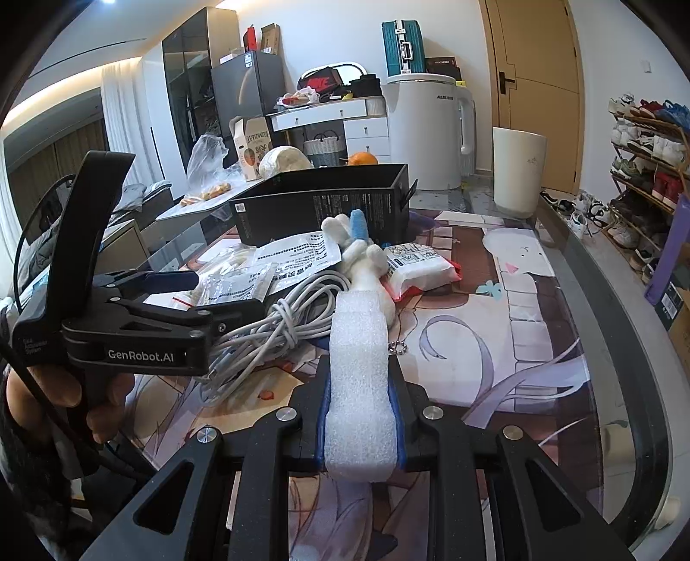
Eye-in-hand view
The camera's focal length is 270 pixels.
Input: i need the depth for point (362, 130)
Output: 1739 millimetres.
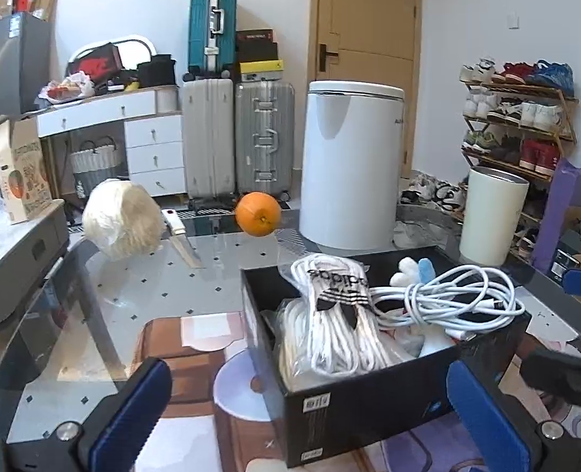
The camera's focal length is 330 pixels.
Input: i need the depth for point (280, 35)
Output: 2045 millimetres.
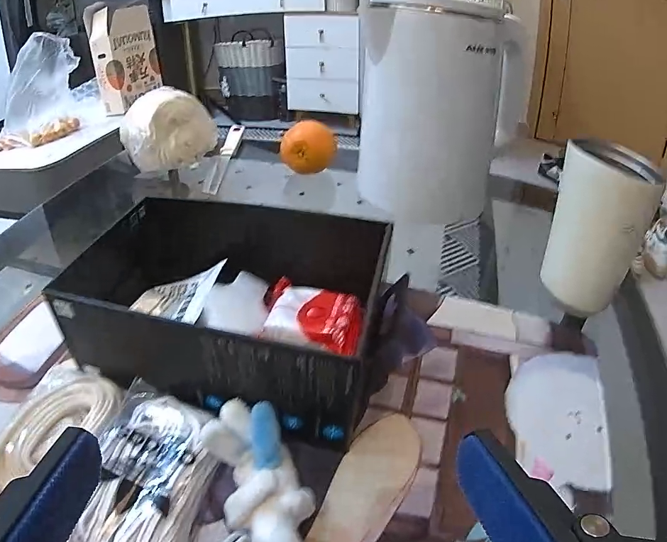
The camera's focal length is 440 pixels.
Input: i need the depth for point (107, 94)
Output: 1085 millimetres.
